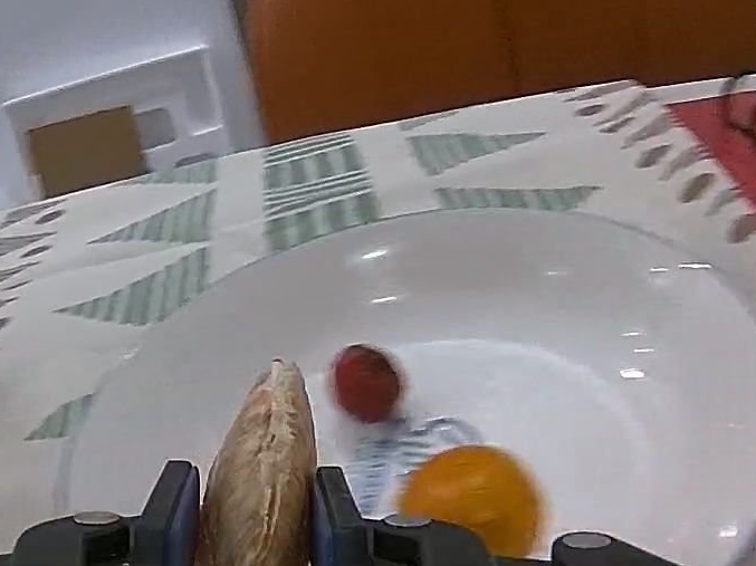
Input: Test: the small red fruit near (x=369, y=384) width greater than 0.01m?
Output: yes
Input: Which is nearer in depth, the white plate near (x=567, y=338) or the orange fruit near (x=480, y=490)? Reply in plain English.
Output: Depth-wise, of the white plate near (x=567, y=338) and the orange fruit near (x=480, y=490), the nearer is the orange fruit.
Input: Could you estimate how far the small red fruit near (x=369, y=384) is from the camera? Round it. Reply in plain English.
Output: The camera sees the small red fruit near (x=369, y=384) at a depth of 27cm.
